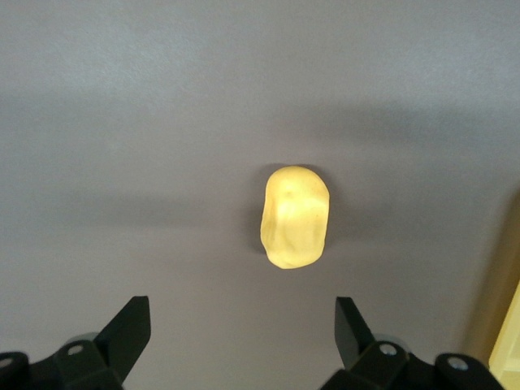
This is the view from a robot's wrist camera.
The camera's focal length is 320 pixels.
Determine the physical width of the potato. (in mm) about 54 mm
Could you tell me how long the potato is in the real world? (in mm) about 87 mm
